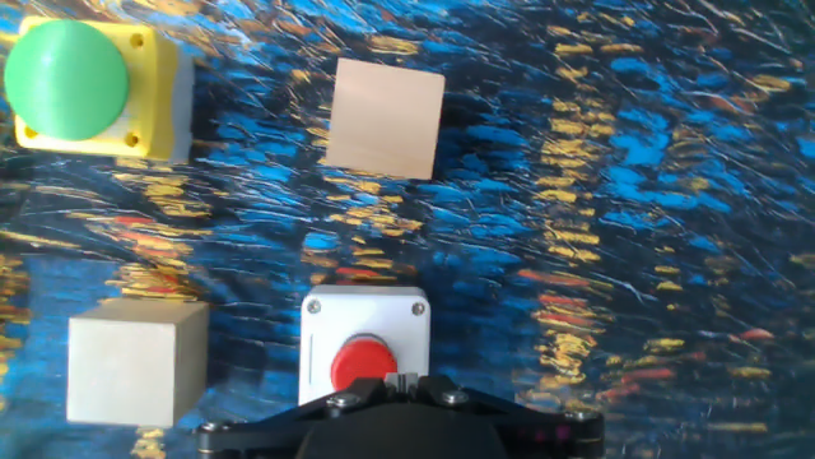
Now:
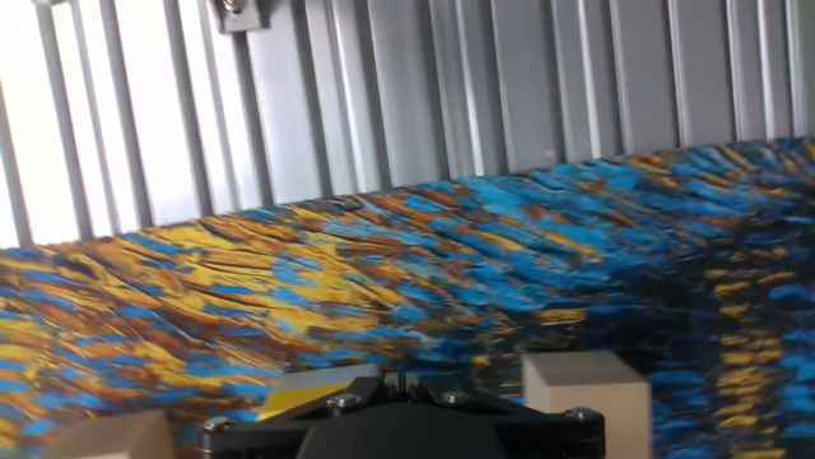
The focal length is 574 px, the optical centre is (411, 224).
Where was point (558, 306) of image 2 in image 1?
[391, 33]
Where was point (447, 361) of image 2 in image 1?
[266, 68]
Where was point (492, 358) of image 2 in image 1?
[313, 75]
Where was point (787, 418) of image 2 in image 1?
[611, 202]
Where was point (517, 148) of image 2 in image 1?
out of view
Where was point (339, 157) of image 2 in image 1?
out of view
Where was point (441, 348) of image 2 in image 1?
[261, 53]
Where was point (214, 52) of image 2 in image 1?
out of view
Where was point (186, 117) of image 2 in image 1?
out of view
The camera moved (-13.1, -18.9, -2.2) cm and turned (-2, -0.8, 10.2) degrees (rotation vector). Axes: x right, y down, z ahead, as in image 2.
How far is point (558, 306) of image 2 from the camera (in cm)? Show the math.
Same point in image 1: (391, 33)
Lens distortion: small
With the camera's turn undone = (391, 33) rotated by (2, 0.8, -10.2) degrees = (363, 17)
Shift in y = 17 - 306 = -289 px
Pixels from centre = 17 - 224 = -207 px
Depth = (focal length * move down - pixels from centre * move ahead) / shift = (574 * (-18.9) - (-207) * (-2.2)) / (-289) = (-10848.6 - 455.4) / (-289) = -11304 / (-289) = 39.1 cm
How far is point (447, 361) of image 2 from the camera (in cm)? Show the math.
Same point in image 1: (266, 68)
Lens distortion: small
With the camera's turn undone = (266, 68) rotated by (2, 0.8, -10.2) degrees = (246, 75)
Shift in y = 75 - 361 = -286 px
Pixels from centre = 75 - 224 = -149 px
Depth = (focal length * move down - pixels from centre * move ahead) / shift = (574 * (-18.9) - (-149) * (-2.2)) / (-286) = (-10848.6 - 327.8) / (-286) = -11176.4 / (-286) = 39.1 cm
